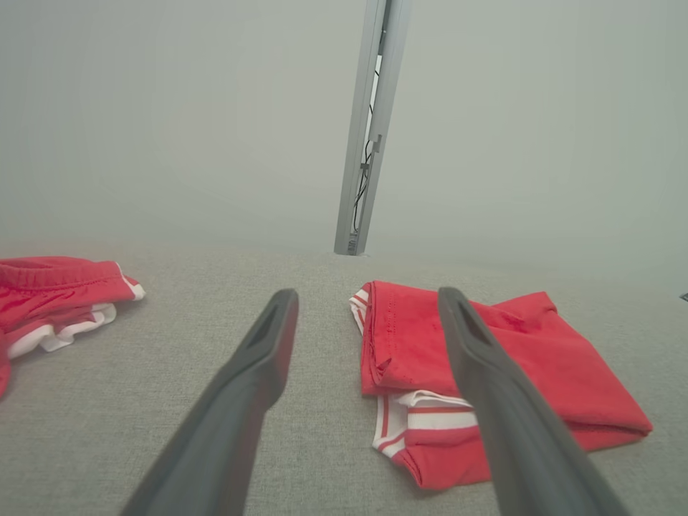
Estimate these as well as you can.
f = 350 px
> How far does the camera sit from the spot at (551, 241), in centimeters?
about 81.1 cm
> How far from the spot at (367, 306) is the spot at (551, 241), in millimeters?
about 699 mm
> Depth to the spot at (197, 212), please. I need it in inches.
about 29.0 in
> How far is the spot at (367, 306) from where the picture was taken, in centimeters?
about 31.1 cm
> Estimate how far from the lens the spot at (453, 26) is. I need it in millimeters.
about 624 mm
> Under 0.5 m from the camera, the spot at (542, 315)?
yes
